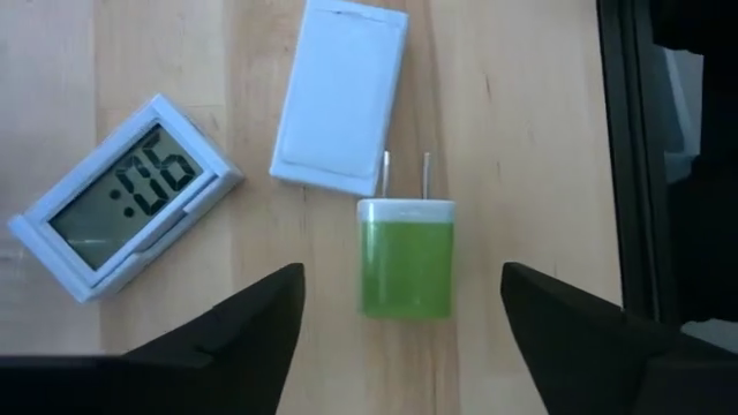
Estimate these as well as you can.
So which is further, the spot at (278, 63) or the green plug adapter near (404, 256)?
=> spot at (278, 63)
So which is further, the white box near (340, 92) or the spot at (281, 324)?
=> white box near (340, 92)
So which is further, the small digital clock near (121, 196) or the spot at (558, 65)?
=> spot at (558, 65)
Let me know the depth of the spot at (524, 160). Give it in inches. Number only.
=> 5.3
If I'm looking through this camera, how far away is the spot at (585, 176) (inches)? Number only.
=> 5.3
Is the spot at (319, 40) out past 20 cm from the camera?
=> no
